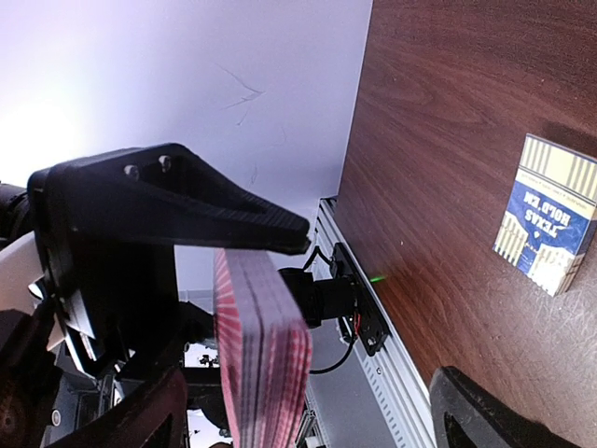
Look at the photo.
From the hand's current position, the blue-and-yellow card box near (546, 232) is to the right.
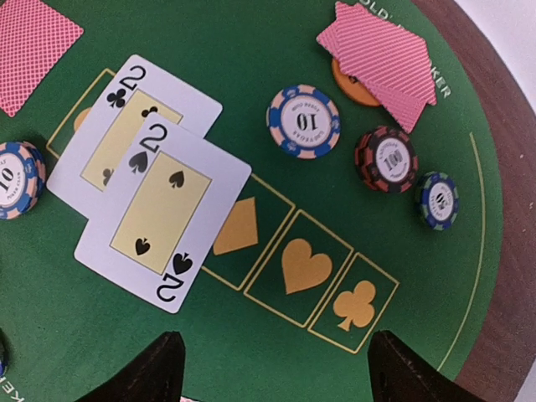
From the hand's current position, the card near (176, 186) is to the left.
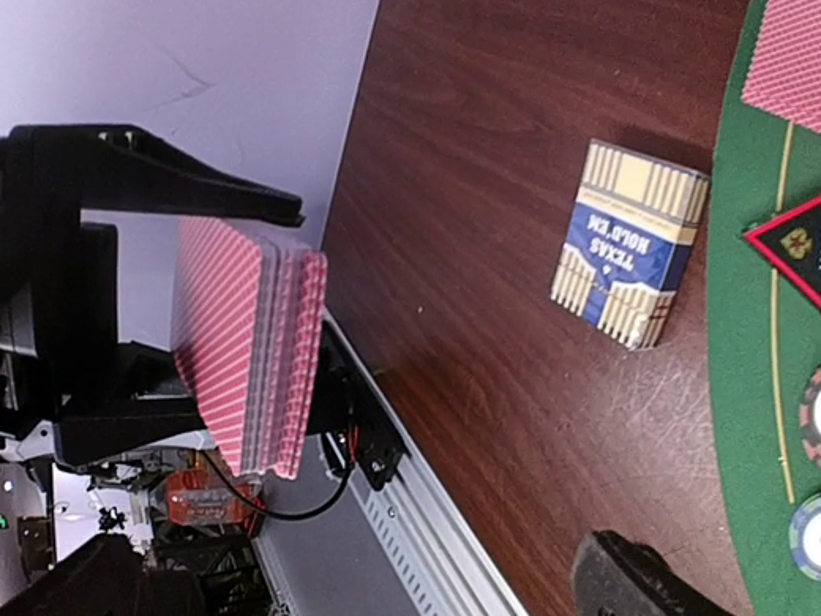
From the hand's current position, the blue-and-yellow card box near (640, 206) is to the right.
